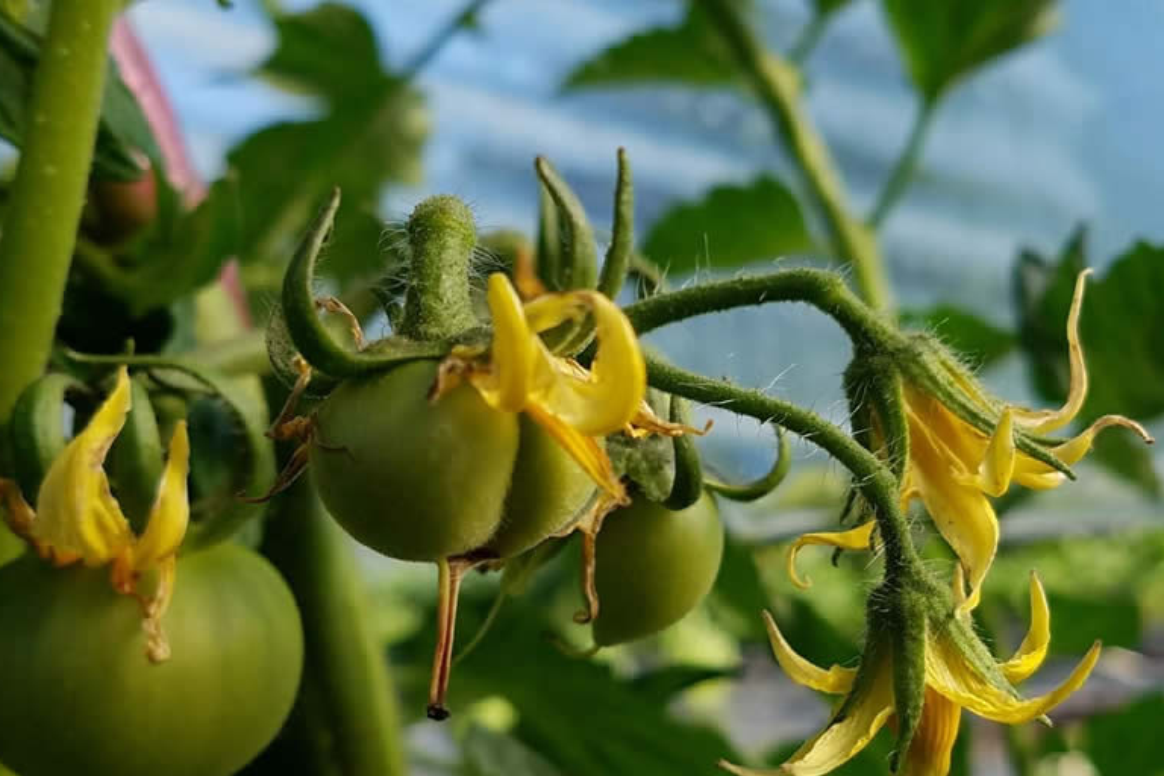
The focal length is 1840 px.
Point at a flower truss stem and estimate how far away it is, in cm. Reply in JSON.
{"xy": [813, 434], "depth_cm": 13.4}
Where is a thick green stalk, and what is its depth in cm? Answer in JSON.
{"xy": [772, 293], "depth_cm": 13.6}
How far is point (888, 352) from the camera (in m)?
0.141
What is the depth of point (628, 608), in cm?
15.6
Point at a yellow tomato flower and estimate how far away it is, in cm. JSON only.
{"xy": [937, 707], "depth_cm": 13.9}
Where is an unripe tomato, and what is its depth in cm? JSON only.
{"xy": [108, 684], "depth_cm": 15.3}
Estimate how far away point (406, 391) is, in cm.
12.5
